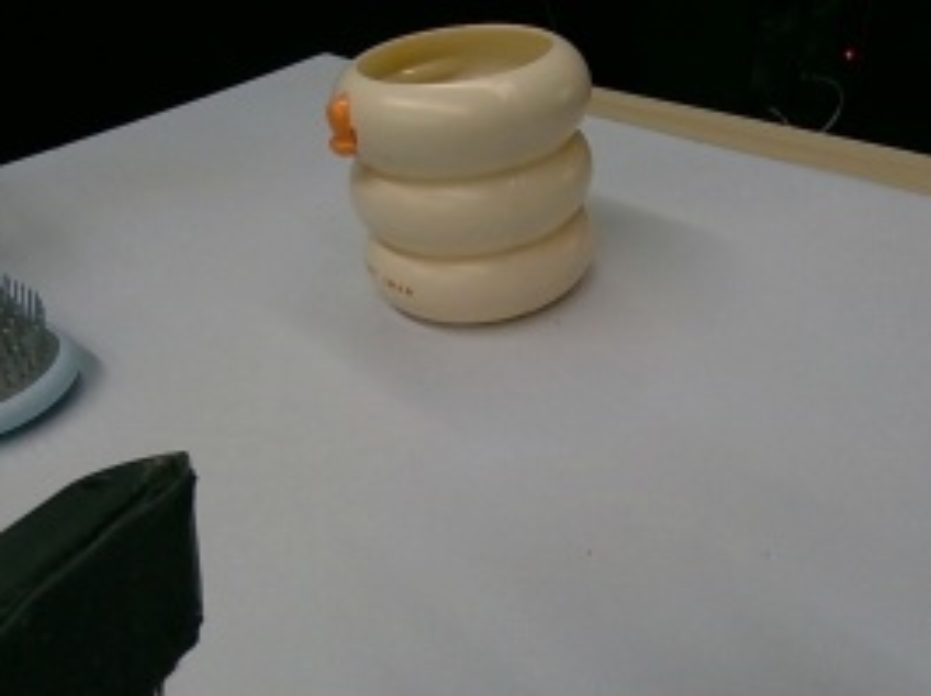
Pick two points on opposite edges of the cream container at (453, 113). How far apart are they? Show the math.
Physical size ~ 9.5 cm
Opposite edges: (353, 177), (591, 172)
Size in the image = sqrt((591 - 353)**2 + (177 - 172)**2) = 238 px
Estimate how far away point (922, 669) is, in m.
0.19
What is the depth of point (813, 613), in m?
0.20
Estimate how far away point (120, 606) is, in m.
0.07
